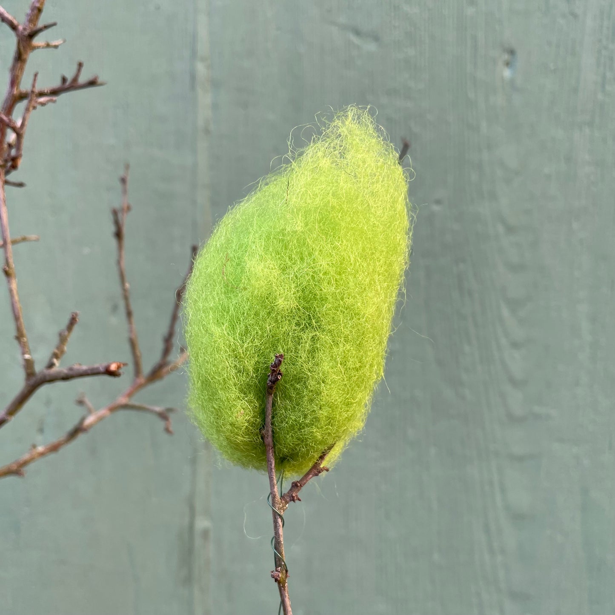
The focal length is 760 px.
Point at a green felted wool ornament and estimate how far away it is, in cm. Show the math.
Position in the image: (300, 298)
Edges: (246, 466), (364, 109)
Span in the image = √((364 − 246)² + (466 − 109)²) = 376 px
Physical span ≈ 7.4 cm
Distance = focal length × physical span ÷ span in the image = 760 × 7.4 ÷ 376 = 15.0 cm
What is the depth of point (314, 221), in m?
0.15
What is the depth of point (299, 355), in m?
0.15
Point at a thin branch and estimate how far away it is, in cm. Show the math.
Position in the image: (122, 273)
Edges: (126, 166), (135, 376)
Span in the image = √((135 − 126)² + (376 − 166)²) = 210 px
Physical span ≈ 5.8 cm
Distance = focal length × physical span ÷ span in the image = 760 × 5.8 ÷ 210 = 21.0 cm
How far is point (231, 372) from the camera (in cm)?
15.0
